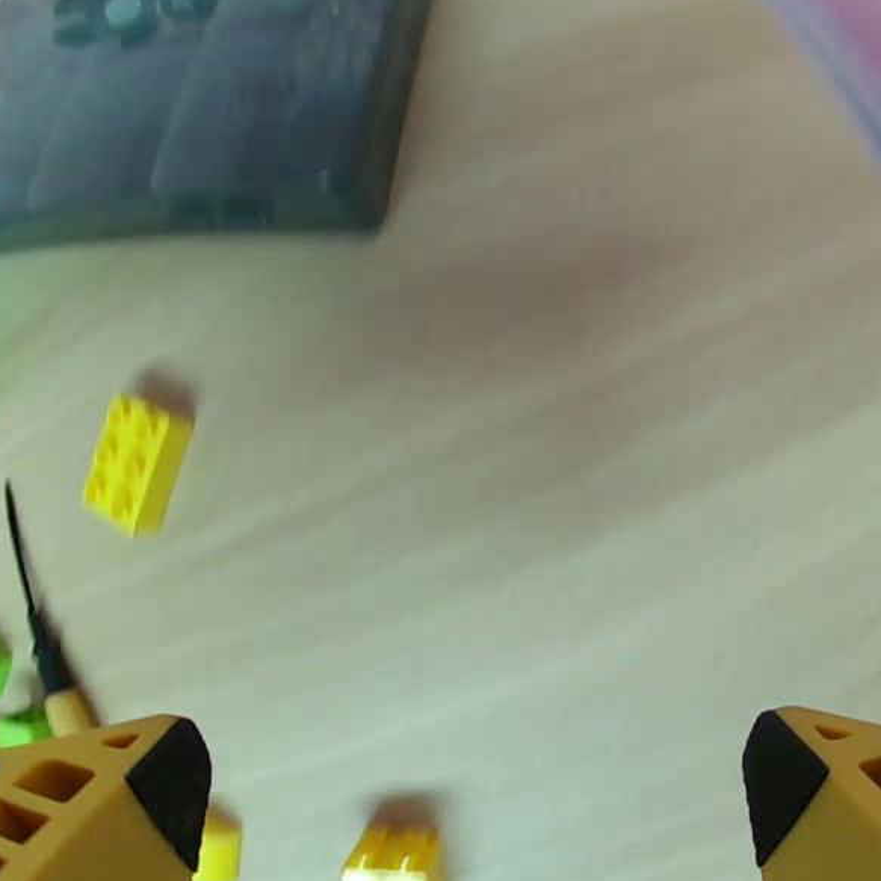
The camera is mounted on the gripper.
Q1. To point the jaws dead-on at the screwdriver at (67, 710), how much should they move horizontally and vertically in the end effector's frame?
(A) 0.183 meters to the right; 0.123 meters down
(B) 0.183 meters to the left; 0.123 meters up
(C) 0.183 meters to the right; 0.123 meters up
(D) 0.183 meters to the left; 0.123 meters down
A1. D

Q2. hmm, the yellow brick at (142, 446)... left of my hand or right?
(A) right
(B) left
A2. B

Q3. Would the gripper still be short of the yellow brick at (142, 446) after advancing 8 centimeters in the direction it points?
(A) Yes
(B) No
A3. A

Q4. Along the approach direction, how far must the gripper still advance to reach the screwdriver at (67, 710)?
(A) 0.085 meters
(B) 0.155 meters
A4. A

